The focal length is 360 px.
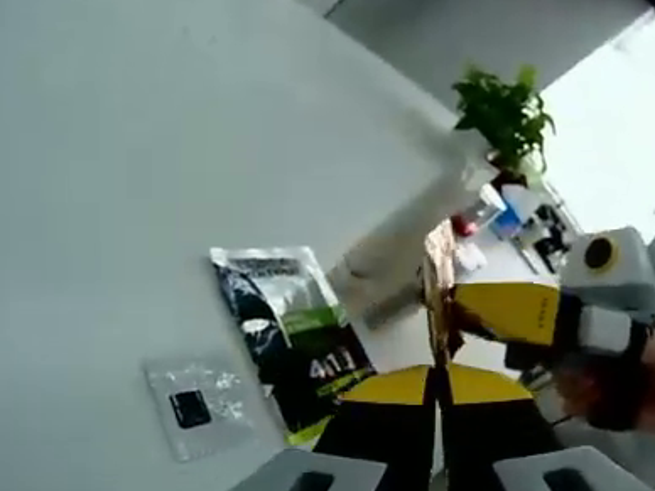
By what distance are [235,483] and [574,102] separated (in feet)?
8.681

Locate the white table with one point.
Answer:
(105, 135)

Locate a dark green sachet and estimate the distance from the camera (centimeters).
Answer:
(294, 334), 28.4 centimeters

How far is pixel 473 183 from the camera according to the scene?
0.266 meters

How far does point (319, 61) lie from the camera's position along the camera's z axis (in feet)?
2.422

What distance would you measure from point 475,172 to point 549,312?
157mm

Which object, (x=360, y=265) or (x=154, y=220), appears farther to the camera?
(x=360, y=265)

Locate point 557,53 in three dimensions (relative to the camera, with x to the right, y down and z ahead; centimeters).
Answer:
(157.0, -138.8, 188.6)

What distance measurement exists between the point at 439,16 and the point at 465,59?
1.633ft

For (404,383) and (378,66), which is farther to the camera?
(378,66)

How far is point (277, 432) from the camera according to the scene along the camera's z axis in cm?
22.5

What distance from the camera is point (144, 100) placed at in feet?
1.021

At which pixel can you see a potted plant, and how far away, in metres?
(507,115), 0.924 metres

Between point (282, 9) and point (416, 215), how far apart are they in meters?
0.793

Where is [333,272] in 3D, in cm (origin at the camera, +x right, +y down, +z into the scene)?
(0.6, 2.6, 35.4)

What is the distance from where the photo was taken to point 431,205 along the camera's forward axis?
0.900 ft

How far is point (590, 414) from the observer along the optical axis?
0.551 ft

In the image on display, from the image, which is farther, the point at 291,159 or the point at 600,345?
the point at 291,159

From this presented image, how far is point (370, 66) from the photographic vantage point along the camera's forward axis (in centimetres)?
105.9

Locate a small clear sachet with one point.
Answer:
(198, 405)

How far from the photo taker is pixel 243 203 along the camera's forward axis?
0.340 metres
